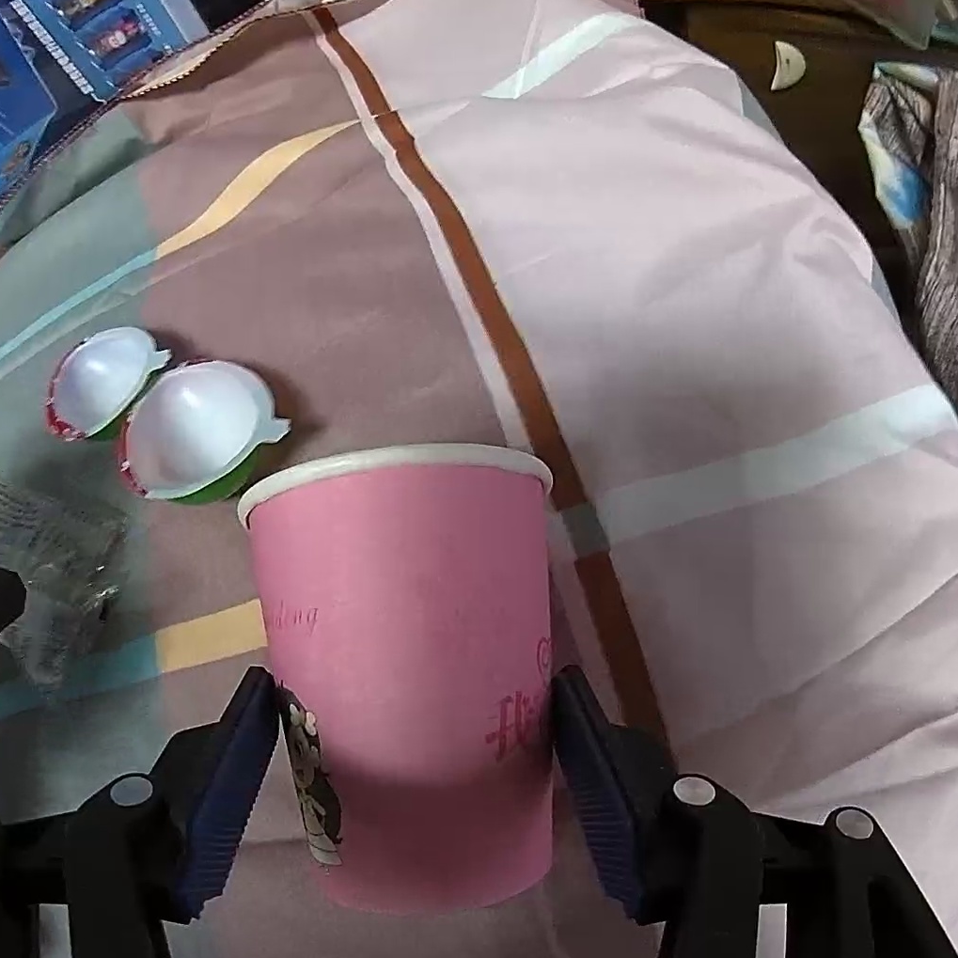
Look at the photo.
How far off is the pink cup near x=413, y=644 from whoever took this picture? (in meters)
0.094m.

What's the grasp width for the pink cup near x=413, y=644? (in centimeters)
5.2cm.

